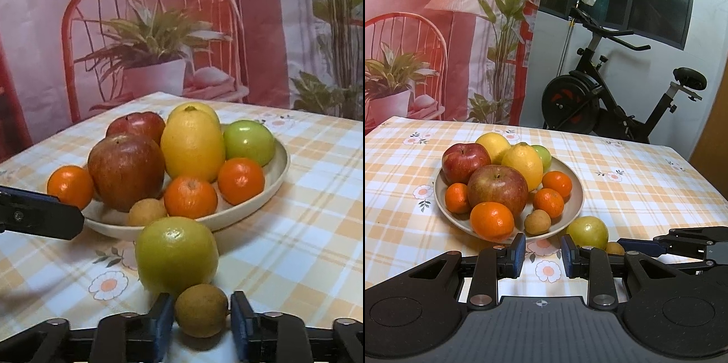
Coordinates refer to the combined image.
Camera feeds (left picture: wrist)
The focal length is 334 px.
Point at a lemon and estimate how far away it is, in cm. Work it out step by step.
Pixel: (192, 143)
Edge pixels: (160, 142), (224, 142)
Size in pixels = 224 - 160 = 64 px
Actual size: about 5.1 cm
Depth = focal length * actual size / size in pixels = 334 * 5.1 / 64 = 26.6 cm
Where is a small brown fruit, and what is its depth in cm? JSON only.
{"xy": [202, 310], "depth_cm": 14.1}
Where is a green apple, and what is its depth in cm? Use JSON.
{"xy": [248, 142], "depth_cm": 27.8}
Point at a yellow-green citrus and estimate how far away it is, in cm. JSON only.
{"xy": [176, 255], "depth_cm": 16.9}
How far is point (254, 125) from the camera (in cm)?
28.5
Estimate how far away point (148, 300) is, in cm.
19.4
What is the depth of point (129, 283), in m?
0.21
